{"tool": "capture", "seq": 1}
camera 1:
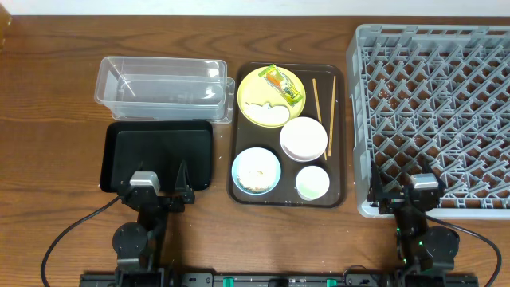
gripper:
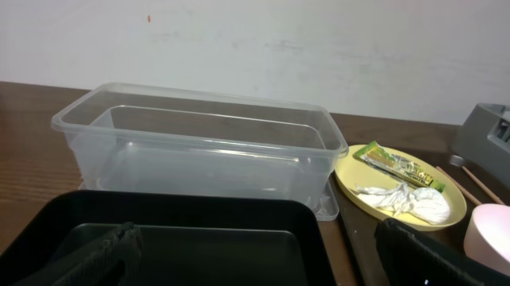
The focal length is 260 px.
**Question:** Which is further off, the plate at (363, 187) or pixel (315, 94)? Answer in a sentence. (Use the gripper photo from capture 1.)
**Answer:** Pixel (315, 94) is the farther one.

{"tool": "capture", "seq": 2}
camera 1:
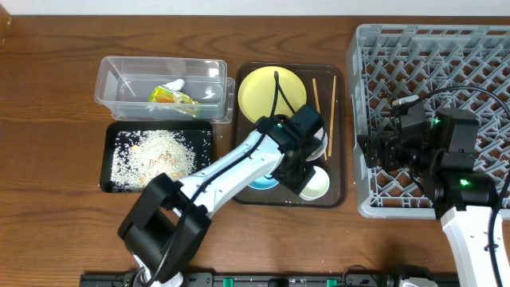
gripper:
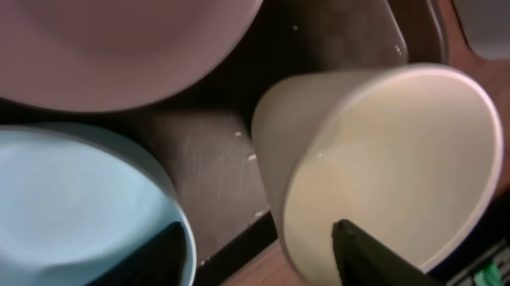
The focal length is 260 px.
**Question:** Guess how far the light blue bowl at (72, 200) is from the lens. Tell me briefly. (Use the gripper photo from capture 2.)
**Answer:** Somewhere near 13.2 cm.

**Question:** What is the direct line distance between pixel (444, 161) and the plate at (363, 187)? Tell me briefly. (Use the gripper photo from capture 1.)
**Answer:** Best guess: 22.1 cm.

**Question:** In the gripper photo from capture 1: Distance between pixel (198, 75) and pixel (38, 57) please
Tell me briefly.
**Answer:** Close to 34.1 cm.

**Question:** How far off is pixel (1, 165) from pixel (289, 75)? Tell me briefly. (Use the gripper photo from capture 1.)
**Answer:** About 51.8 cm apart.

